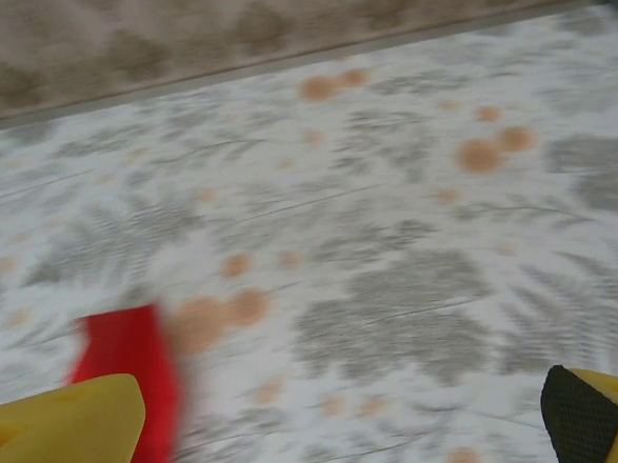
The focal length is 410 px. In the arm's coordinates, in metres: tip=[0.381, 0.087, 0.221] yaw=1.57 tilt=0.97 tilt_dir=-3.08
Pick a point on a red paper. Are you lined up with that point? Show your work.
Red paper: pixel (127, 344)
Going straight down, the gripper lands at: (374, 444)
Offset right in the picture ≈ -0.175 m
Offset up in the picture ≈ 0.068 m
Picture right, in the arm's axes = (cos(yaw), sin(yaw)) = (cos(1.57), sin(1.57)) = (0.001, 1.000)
Picture up, in the arm's axes = (-sin(yaw), cos(yaw)) = (-1.000, 0.001)
Move = offset right × picture right + offset up × picture up = -0.175 × (0.001, 1.000) + 0.068 × (-1.000, 0.001) = (-0.068, -0.175) m
Goal = tip + move = (0.381, 0.087) + (-0.068, -0.175) = (0.313, -0.088) m
Length of the move = √((-0.068)² + (-0.175)²) = 0.188 m
Lined up (within 0.02 m)? 0.188 ≥ 0.02, so no
